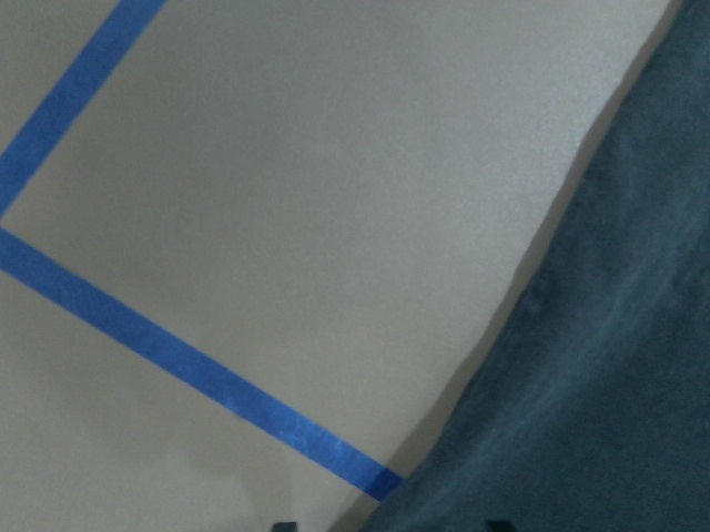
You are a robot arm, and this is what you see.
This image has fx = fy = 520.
Q1. Say how far the spot at pixel column 381, row 472 is from the spot at pixel column 529, row 175.
Options: 4.3 inches | 8.9 inches | 2.1 inches
A1. 4.3 inches

Q2. So how far is the spot at pixel column 115, row 321 from the spot at pixel column 27, row 507?
Options: 5.1 inches | 0.5 inches | 1.1 inches | 2.3 inches
A2. 2.3 inches

Q3. Depth of the spot at pixel column 529, row 175 from the viewer?
Options: 4.1 inches | 2.5 inches | 11.2 inches | 6.8 inches
A3. 6.8 inches

